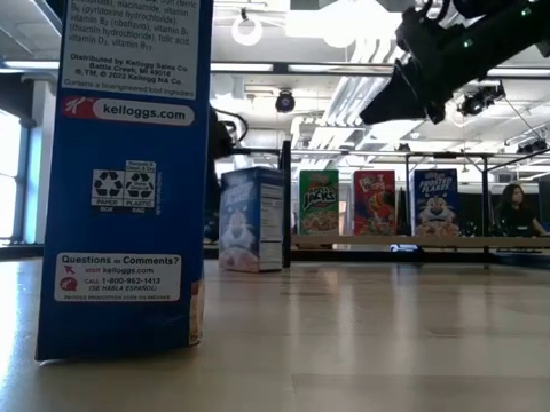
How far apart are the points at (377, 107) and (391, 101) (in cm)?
1.8
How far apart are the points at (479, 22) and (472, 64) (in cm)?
4.7
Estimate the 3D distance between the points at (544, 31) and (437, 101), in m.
0.132
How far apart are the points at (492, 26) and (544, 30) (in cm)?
5.1
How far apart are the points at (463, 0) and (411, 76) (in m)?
0.106
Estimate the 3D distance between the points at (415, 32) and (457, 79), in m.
0.092
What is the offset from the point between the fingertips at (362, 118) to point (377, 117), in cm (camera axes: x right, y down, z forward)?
1.9, -0.1, -0.3
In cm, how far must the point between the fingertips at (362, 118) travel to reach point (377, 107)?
2.7
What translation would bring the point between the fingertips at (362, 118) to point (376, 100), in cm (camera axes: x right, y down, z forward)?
1.1, -1.8, -2.2
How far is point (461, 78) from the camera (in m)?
0.430
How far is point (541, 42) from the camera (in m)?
0.412
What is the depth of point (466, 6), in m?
0.430
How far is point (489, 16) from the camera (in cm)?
41.2
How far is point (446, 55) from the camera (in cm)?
42.4
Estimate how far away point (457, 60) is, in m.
0.420
